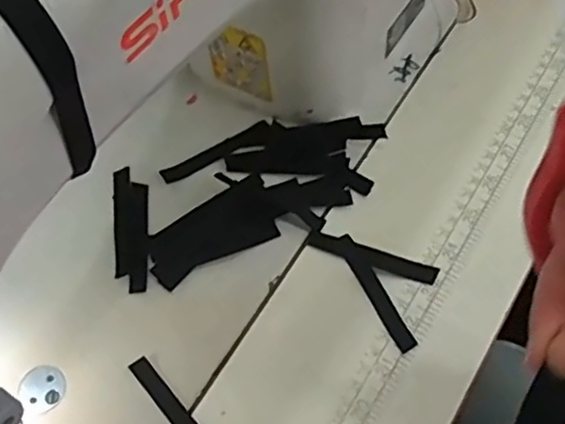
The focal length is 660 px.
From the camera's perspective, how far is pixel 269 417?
0.33m

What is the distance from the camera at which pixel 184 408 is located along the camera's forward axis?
0.34 meters

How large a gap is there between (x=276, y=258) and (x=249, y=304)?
0.102 ft

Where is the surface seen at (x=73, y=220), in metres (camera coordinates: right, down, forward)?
(-0.124, 0.005, 0.393)

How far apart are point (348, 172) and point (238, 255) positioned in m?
0.08

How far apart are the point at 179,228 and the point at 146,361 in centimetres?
7.9

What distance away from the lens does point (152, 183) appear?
1.318ft

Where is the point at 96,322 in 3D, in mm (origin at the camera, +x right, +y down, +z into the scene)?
(-102, 61, 363)

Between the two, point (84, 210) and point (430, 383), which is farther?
point (84, 210)

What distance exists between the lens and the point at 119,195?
0.40m

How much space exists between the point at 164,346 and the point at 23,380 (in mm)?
76

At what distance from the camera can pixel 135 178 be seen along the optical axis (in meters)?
0.40

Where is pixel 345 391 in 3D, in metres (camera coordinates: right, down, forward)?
(0.032, 0.092, 0.338)

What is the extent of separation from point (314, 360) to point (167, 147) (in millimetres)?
161

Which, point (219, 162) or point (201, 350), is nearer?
point (201, 350)

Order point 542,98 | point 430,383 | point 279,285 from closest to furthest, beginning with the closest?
point 430,383, point 279,285, point 542,98

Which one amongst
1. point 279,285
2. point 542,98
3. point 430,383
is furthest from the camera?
point 542,98

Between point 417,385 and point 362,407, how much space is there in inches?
1.20

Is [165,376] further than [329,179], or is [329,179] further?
[329,179]

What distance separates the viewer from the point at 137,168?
407 millimetres

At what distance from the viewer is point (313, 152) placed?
405 mm

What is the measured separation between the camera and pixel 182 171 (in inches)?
15.89

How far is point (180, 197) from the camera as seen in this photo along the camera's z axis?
39.5 centimetres
